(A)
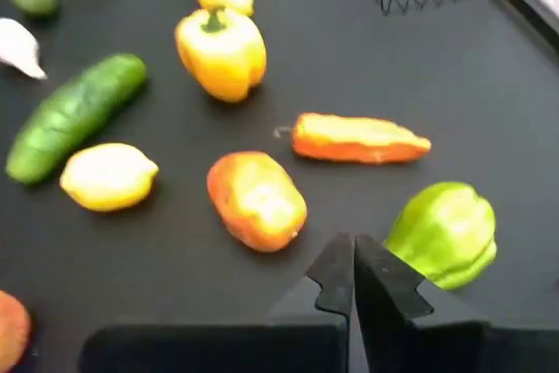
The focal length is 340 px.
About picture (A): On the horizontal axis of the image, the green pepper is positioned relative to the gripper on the right.
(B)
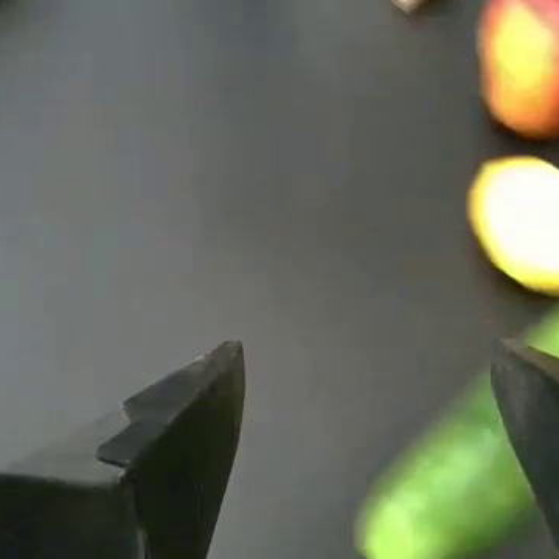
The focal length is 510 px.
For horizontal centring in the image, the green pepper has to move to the left.
